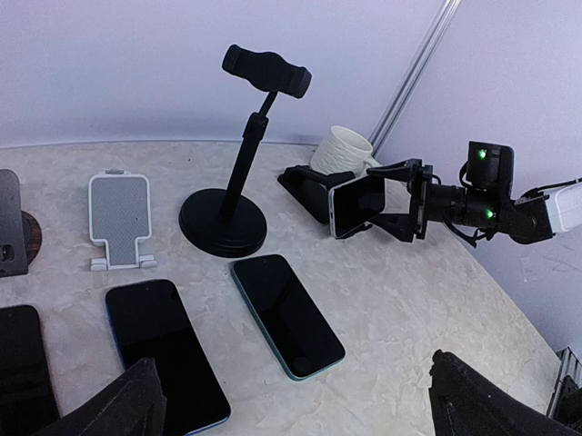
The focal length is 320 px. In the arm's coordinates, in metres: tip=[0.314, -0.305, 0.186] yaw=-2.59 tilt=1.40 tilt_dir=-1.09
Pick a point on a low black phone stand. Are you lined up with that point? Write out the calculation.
Low black phone stand: pixel (223, 222)
Going straight down, the gripper lands: below the image
Gap right in the image ≈ -0.027 m
Gap up in the image ≈ 0.258 m
Image right, in the arm's axes = (cos(yaw), sin(yaw)) = (cos(-2.59), sin(-2.59)) = (-0.852, -0.524)
Image up, in the arm's axes = (-sin(yaw), cos(yaw)) = (0.524, -0.852)
Move = gap right × image right + gap up × image up = -0.027 × (-0.852, -0.524) + 0.258 × (0.524, -0.852) = (0.158, -0.206) m
Goal = tip + move = (0.314, -0.305) + (0.158, -0.206) = (0.472, -0.511) m
Length of the move = √(0.158² + (-0.206)²) = 0.260 m
Lined up (within 0.02 m)? 0.260 ≥ 0.02, so no
